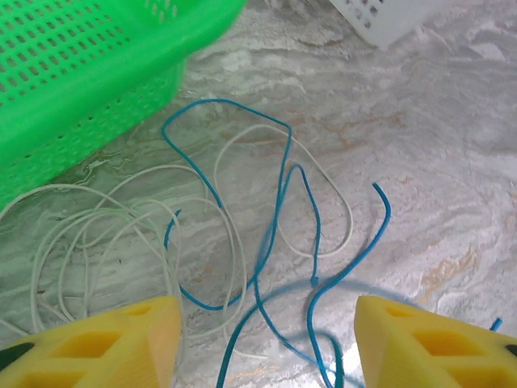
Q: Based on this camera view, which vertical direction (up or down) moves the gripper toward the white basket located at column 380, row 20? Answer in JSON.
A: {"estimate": "up"}
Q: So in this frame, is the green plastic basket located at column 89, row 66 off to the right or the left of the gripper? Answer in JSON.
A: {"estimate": "left"}
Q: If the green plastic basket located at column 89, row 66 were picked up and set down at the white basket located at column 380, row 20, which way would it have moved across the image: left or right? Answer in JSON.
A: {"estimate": "right"}
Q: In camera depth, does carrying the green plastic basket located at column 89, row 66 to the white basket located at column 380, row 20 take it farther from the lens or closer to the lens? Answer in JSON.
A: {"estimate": "farther"}
